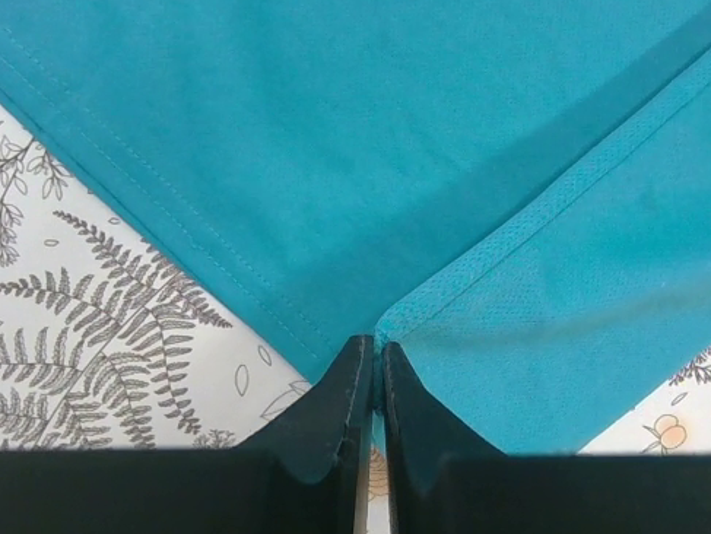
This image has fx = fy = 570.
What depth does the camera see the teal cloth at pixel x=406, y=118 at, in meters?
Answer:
0.204
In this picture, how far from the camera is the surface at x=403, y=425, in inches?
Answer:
3.5
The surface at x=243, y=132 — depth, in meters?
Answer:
0.205
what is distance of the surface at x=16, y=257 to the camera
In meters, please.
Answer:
0.223
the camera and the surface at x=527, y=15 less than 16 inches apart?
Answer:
Yep.
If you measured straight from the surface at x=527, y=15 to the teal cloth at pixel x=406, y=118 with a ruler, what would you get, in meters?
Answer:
0.056
